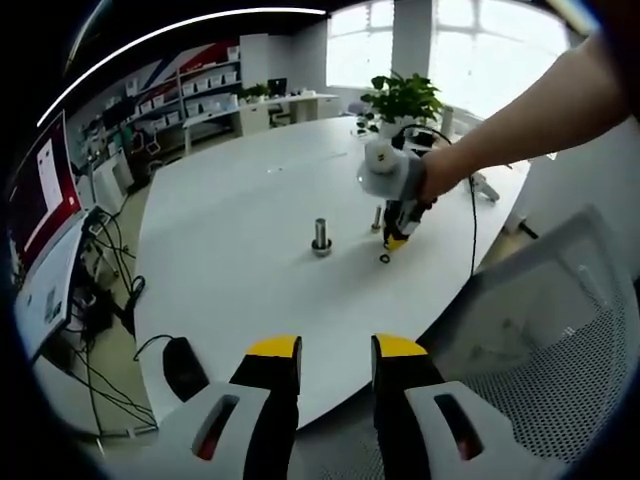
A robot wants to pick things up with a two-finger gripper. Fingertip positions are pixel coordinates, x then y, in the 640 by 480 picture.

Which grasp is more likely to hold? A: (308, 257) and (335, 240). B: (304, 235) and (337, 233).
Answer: B

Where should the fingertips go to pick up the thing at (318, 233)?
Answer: [[308, 240], [334, 233]]

